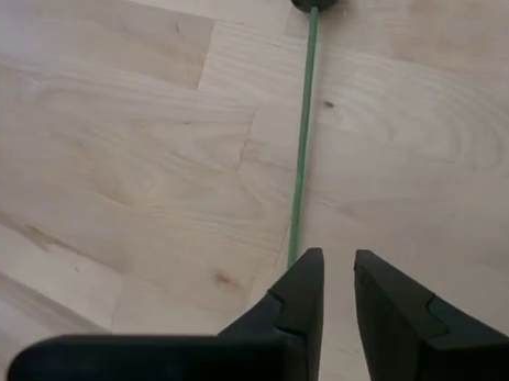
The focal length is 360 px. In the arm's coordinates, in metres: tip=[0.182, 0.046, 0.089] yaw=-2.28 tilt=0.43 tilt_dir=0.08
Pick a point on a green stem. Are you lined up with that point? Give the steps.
Green stem: pixel (295, 235)
Where the gripper would land: (380, 222)
Gap right in the image ≈ -0.051 m
Gap up in the image ≈ -0.010 m
Image right, in the arm's axes = (cos(yaw), sin(yaw)) = (cos(-2.28), sin(-2.28)) = (-0.651, -0.759)
Image up, in the arm's axes = (-sin(yaw), cos(yaw)) = (0.759, -0.651)
Move = gap right * image right + gap up * image up = -0.051 * (-0.651, -0.759) + (-0.010) * (0.759, -0.651) = (0.026, 0.045) m
New position = tip + move = (0.182, 0.046) + (0.026, 0.045) = (0.208, 0.091) m
Length of the move = sqrt(0.026^2 + 0.045^2) = 0.052 m
Lined up (within 0.02 m)? 0.052 >= 0.02, so no
